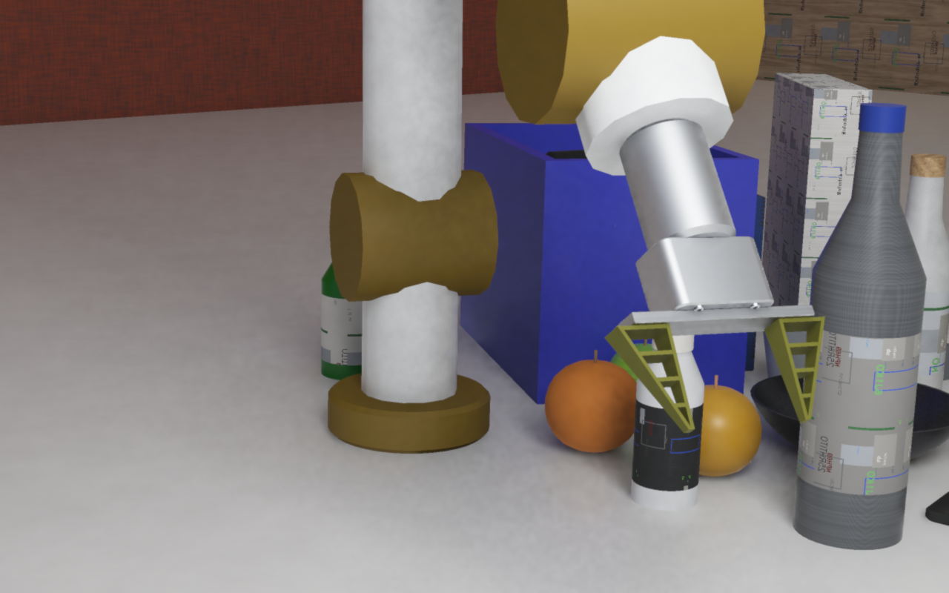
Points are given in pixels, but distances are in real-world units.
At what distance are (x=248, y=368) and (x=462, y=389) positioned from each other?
0.273 m

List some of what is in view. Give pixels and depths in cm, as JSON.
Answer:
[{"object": "bottle", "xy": [665, 442], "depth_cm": 108.3}]

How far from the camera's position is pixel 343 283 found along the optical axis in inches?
48.20

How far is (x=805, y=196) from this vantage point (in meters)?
1.449

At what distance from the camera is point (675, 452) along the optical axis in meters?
1.084

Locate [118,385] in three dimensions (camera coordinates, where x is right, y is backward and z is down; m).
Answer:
(-0.326, -1.371, 0.082)

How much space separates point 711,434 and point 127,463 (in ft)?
1.476

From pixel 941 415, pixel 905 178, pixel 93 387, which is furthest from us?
pixel 905 178

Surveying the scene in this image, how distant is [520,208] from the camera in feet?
4.530

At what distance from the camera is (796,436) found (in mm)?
1190

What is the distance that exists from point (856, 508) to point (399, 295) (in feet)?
1.297

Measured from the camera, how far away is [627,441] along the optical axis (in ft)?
4.101

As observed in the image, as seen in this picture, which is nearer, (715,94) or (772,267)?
(715,94)

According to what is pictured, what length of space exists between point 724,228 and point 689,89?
73 mm

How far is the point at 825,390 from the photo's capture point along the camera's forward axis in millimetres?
1018

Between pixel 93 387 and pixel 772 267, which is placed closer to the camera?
pixel 93 387

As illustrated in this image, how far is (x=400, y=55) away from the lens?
45.92 inches

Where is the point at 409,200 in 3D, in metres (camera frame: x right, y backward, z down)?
(-0.051, -1.184, -0.076)
